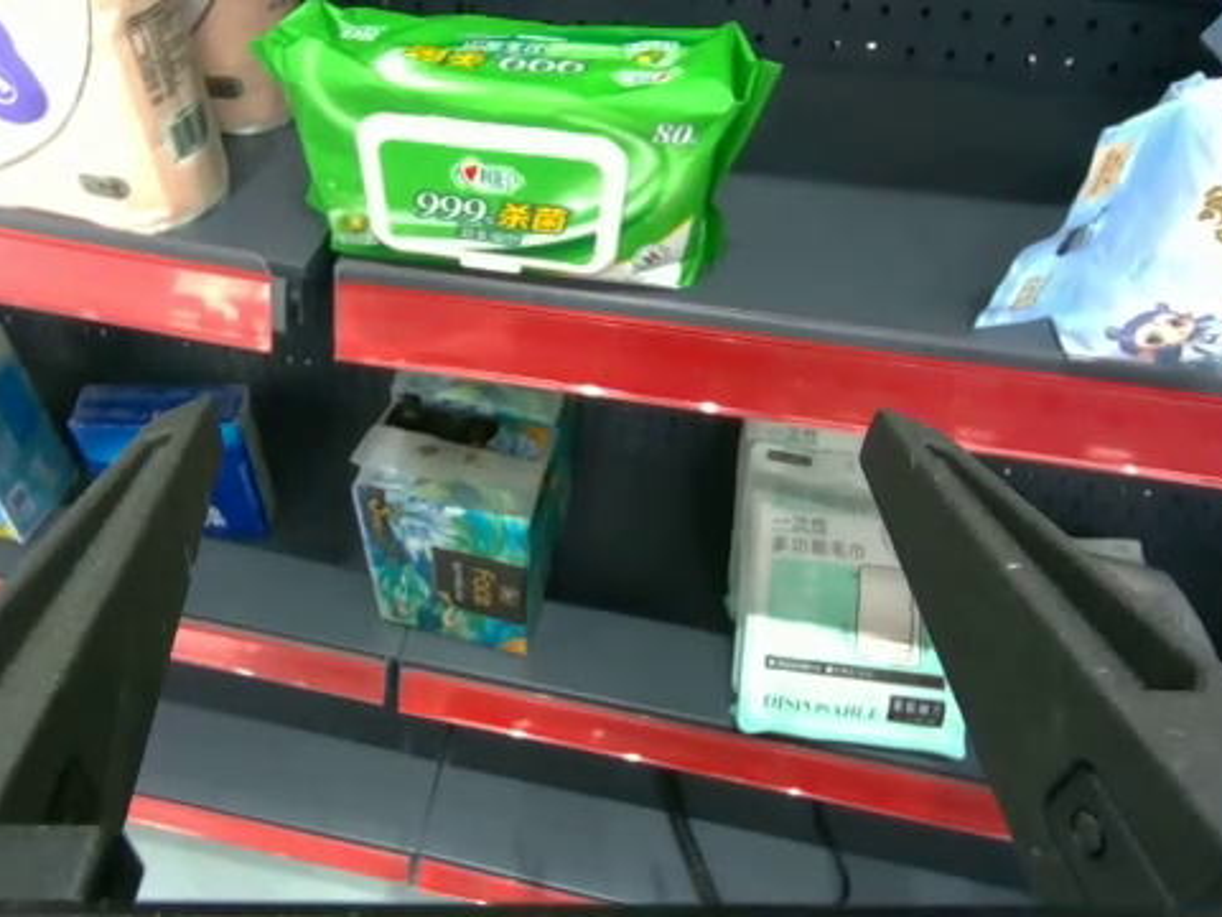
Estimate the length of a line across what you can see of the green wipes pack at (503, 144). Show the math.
Real size: about 18.6 cm
Edge pixels: (301, 132), (733, 158)
Size in the image = sqrt((733 - 301)^2 + (158 - 132)^2) = 433 px
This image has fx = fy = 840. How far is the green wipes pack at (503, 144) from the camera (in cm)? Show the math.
Distance from the camera = focal length * real size / size in the image = 840 * 18.6 / 433 = 36.1 cm
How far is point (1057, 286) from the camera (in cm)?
38.0
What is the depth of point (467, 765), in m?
0.97
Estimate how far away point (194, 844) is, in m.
1.00
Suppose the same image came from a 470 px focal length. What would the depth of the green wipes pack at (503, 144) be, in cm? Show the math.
Distance from the camera = focal length * real size / size in the image = 470 * 18.6 / 433 = 20.2 cm
